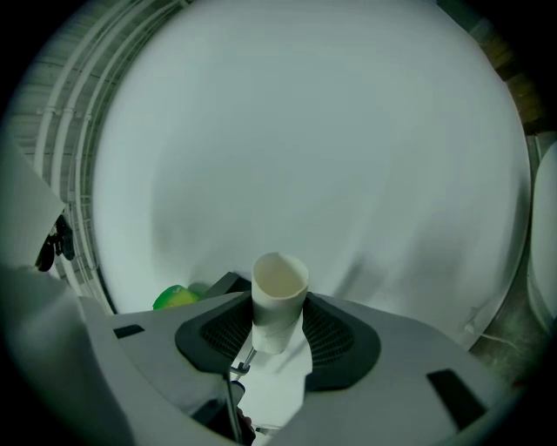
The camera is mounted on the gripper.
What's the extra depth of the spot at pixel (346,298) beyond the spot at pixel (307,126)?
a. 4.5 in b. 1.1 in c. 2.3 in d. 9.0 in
b. 1.1 in
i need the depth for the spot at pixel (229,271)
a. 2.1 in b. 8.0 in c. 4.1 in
b. 8.0 in
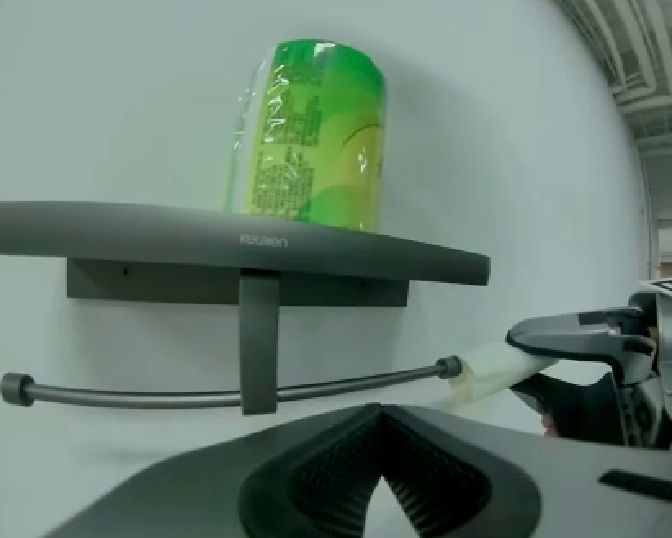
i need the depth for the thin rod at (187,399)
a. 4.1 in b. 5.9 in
a. 4.1 in
